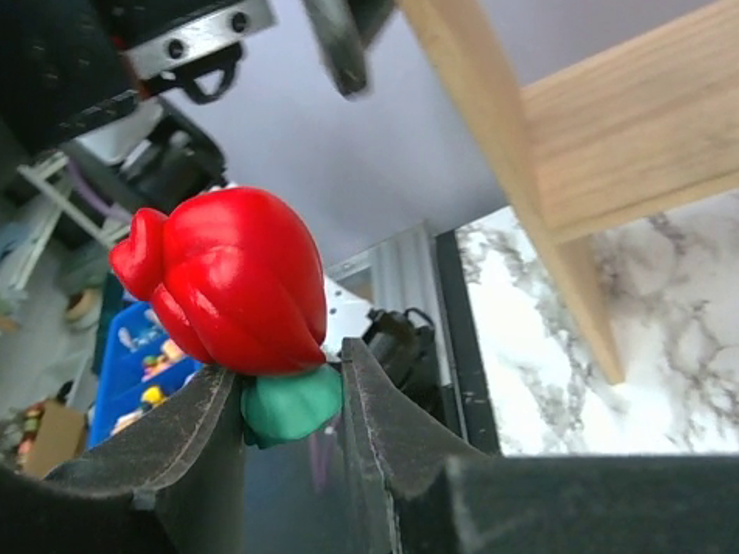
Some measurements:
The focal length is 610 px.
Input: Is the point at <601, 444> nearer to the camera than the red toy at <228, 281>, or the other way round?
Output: The red toy at <228, 281>.
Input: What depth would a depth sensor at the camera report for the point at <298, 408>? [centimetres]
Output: 9.6 cm.
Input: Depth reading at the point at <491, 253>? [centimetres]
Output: 78.2 cm.
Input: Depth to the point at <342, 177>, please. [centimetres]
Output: 82.1 cm.
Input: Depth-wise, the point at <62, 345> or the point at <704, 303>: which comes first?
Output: The point at <704, 303>.
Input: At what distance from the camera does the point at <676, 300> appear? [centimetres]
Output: 61.2 cm.
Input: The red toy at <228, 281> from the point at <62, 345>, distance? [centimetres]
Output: 298.0 cm.
